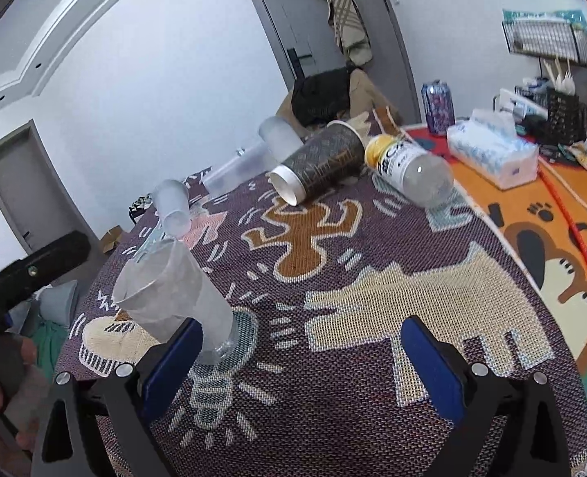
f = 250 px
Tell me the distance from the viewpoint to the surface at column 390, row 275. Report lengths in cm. About 21.2 centimeters from the camera.
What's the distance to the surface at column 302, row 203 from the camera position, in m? 0.370 meters, roughly.
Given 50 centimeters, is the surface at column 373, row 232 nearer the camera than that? yes
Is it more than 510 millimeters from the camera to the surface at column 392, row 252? no
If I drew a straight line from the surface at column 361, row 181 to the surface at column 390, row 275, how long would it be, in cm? ~19.9 centimeters
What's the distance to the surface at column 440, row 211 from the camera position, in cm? The depth is 25.3 centimeters.
